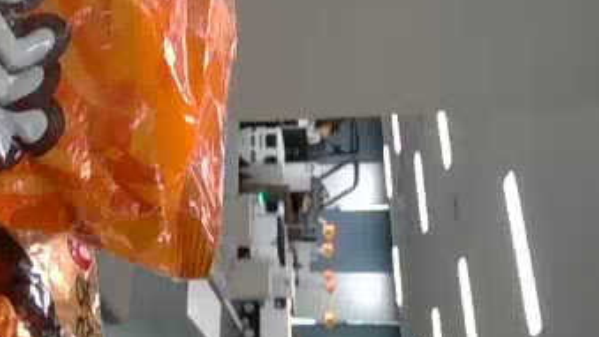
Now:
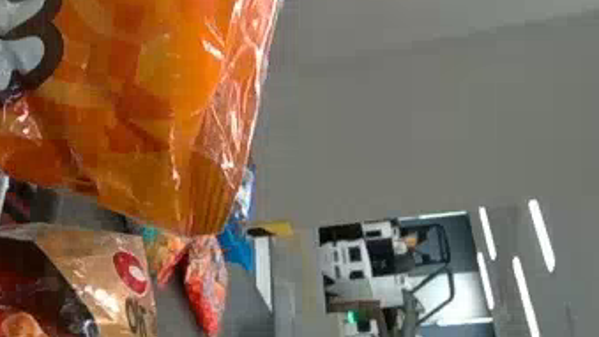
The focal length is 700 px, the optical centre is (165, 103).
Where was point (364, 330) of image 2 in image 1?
[272, 211]
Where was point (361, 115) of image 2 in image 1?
[289, 22]
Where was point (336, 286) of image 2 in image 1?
[250, 169]
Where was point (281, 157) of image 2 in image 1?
hidden
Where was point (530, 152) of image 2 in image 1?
[441, 69]
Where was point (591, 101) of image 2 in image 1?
[501, 27]
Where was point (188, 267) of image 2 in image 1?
hidden
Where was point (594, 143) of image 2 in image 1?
[498, 66]
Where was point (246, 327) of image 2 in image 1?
hidden
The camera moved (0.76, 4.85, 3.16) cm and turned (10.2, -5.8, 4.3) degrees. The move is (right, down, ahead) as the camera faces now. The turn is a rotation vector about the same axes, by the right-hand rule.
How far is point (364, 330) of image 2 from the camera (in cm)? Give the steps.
In image 1: (272, 211)
Lens distortion: small
Corrected for the turn = (272, 211) rotated by (-10.2, 5.8, -4.3) degrees = (366, 336)
Disparity in y = 336 − 330 = 6 px, too small to triangulate
Depth by eye ≈ 791.4 cm
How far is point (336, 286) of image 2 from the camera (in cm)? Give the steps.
In image 1: (250, 169)
Lens distortion: small
Corrected for the turn = (250, 169) rotated by (-10.2, 5.8, -4.3) degrees = (337, 291)
Disparity in y = 291 − 286 = 5 px, too small to triangulate
Depth by eye ≈ 790.0 cm
